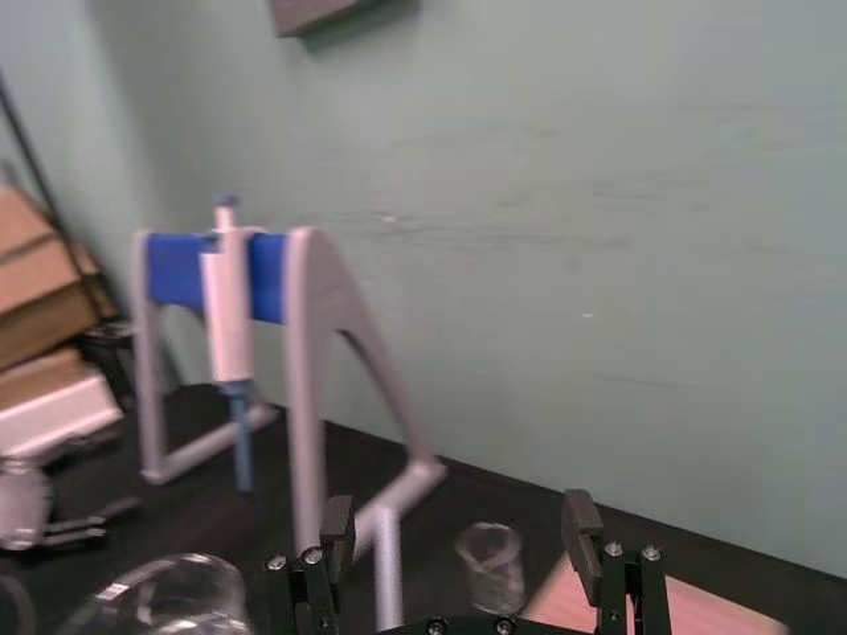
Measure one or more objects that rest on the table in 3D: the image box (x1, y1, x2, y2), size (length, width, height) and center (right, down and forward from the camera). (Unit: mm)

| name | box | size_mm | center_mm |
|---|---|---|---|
| small clear glass beaker | [455, 523, 524, 615] | [41, 38, 49] | [50, 181, 370] |

